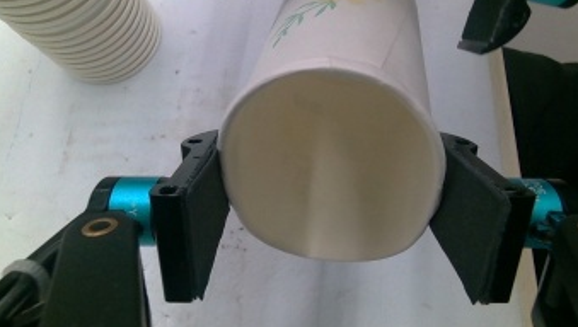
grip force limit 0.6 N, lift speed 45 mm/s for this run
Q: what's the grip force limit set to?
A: The grip force limit is 0.6 N.
Q: Figure out whether pixel (149,50) or pixel (447,225) is nearer the camera.
A: pixel (447,225)
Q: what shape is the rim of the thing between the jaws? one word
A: Round
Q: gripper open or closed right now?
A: It's partly open, with the jaws apart on either side of a paper cup.
Q: Between the cup @ (331,171) and pixel (220,218), how far is it? Use millimetres.
A: 32
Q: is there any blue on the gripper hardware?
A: Yes, there are shiny blue parts on it.
